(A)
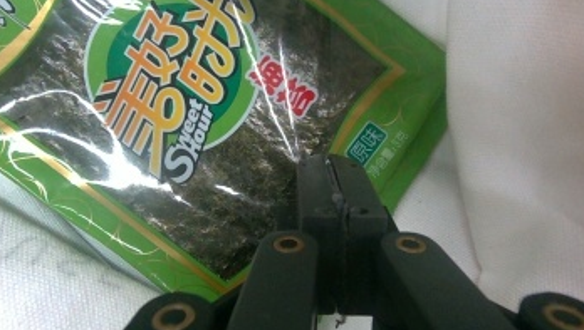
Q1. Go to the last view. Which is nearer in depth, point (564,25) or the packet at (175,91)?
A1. point (564,25)

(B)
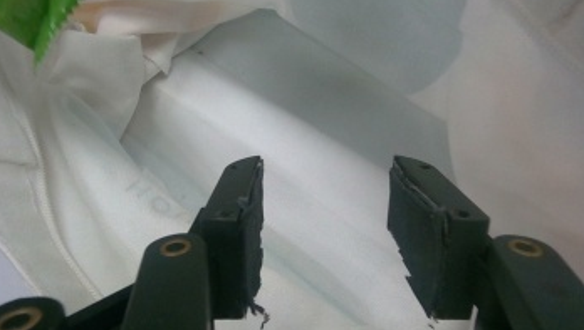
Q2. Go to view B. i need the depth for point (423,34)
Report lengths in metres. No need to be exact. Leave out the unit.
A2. 0.16

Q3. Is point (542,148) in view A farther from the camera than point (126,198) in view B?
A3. Nope.

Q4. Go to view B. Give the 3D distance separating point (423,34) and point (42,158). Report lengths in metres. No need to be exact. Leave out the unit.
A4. 0.17

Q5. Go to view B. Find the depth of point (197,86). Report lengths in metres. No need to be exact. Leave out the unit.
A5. 0.23

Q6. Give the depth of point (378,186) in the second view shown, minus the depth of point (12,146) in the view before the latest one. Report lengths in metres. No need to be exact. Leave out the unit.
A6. 0.07

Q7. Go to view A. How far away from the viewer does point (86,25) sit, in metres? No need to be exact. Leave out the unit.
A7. 0.11

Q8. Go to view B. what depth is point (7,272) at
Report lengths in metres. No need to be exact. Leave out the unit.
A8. 0.20

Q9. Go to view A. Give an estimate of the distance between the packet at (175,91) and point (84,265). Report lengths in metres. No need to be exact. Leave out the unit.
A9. 0.05

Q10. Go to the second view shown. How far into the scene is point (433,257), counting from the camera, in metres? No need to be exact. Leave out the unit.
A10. 0.07

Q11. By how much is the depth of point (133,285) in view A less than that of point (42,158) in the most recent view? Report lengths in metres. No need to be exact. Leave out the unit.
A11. 0.06

